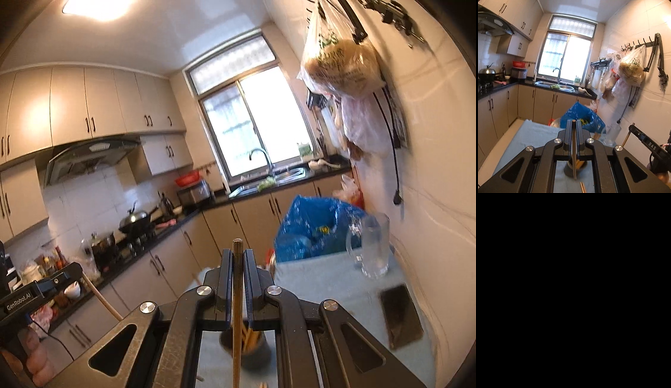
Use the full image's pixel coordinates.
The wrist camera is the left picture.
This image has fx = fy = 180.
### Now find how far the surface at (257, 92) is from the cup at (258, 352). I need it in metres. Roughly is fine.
They're about 2.24 metres apart.

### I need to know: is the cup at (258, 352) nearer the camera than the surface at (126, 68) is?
yes

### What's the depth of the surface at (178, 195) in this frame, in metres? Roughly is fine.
It's roughly 1.84 metres from the lens.

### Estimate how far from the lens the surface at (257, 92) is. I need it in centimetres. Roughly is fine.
Around 181 centimetres.

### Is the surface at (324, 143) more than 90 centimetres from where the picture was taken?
yes

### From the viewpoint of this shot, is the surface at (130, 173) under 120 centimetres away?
no

